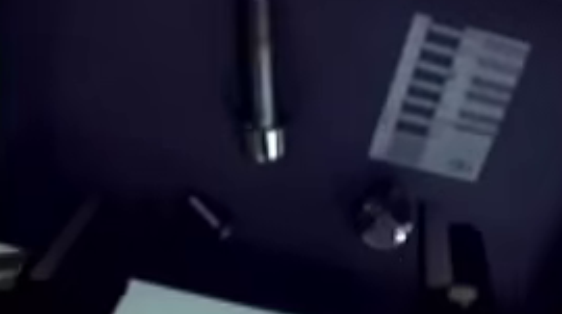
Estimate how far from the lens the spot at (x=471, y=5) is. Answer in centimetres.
21.9 cm
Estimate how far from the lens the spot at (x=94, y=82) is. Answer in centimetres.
24.6 cm
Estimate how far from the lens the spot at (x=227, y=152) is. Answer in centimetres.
25.4 cm
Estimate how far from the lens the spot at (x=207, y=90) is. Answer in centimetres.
24.3 cm
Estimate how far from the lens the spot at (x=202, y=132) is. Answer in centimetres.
25.0 cm
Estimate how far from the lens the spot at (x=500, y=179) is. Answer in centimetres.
24.8 cm
